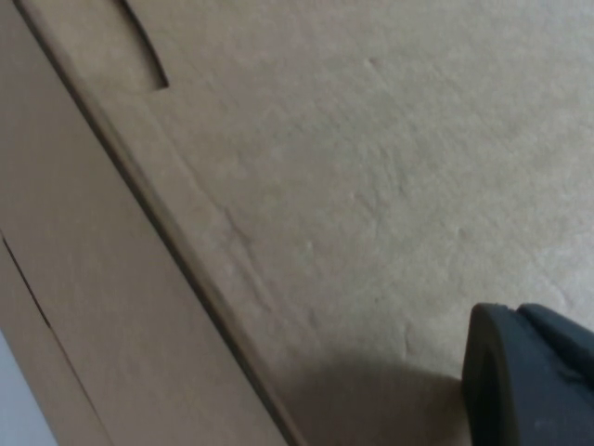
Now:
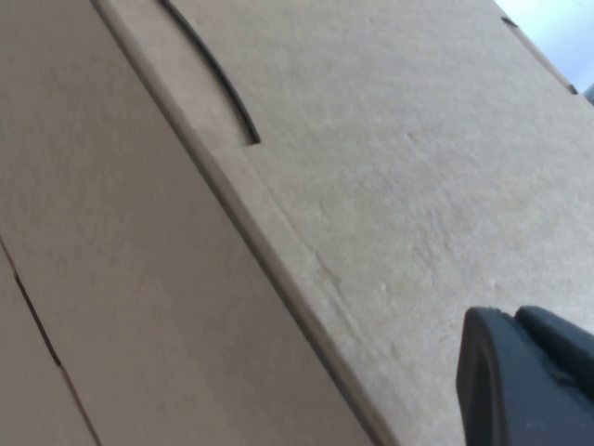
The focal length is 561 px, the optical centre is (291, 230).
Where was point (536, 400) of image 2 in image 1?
on the gripper
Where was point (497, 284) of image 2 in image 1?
[463, 230]
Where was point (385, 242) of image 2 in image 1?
[319, 192]
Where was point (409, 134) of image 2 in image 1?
[372, 59]
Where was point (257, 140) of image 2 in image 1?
[166, 84]
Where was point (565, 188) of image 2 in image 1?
[577, 106]
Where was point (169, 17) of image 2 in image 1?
out of view
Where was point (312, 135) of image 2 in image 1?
[239, 72]
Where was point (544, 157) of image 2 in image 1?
[553, 71]
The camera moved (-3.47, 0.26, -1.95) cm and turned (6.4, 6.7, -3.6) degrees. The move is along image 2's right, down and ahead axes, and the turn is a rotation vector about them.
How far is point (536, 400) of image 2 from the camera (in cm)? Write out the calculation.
Match in image 1: it moves with the camera, so can't triangulate
Depth ~ 8.1 cm
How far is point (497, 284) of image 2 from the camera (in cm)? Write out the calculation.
Match in image 1: (463, 230)
Lens distortion: small
Without the rotation = (463, 230) rotated by (-6.4, -6.7, 3.6) degrees = (392, 301)
Shift in x = 392 - 497 = -105 px
Pixels from centre = 392 - 291 = 101 px
Depth = (focal length * move right - pixels from centre * move ahead) / shift = (561 * (-3.47) - 101 * (-1.95)) / (-105) = (-1946.67 - (-196.95)) / (-105) = -1749.72 / (-105) = 16.7 cm
